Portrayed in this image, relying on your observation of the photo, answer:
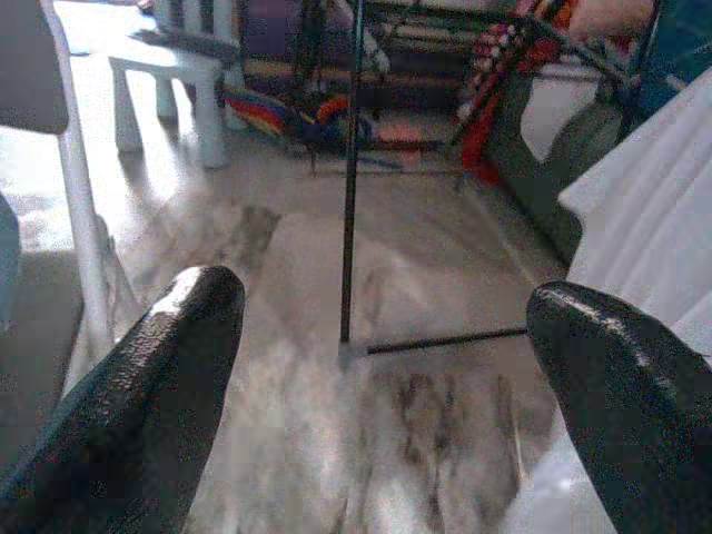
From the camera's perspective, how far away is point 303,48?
3.264 feet

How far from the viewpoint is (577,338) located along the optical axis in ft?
0.27

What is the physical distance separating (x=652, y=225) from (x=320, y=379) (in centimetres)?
60.8

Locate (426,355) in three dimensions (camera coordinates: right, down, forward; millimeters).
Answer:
(136, 180, 916)

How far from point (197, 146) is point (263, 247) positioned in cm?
44.0

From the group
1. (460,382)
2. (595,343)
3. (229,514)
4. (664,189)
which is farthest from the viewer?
(460,382)

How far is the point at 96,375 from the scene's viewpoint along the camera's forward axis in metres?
0.06

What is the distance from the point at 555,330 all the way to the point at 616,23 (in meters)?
1.16

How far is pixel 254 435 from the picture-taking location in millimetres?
752

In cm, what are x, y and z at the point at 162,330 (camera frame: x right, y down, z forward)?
(-3.1, 1.0, 7.0)

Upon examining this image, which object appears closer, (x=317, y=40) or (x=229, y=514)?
(x=229, y=514)

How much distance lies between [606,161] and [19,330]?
1.900ft

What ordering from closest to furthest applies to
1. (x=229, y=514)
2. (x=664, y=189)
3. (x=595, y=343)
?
(x=595, y=343) < (x=664, y=189) < (x=229, y=514)

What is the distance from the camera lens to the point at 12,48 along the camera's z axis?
1.093 feet

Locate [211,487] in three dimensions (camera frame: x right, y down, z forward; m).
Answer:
(-0.225, 0.337, 0.684)

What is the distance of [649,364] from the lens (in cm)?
6.5

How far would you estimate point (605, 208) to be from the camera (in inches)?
17.79

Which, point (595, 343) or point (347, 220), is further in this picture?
point (347, 220)

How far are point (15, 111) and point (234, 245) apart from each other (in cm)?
68.7

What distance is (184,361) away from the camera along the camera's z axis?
7.0 cm

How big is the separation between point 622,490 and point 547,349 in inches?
1.16

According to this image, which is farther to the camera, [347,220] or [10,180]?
[10,180]

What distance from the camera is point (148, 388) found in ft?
0.20
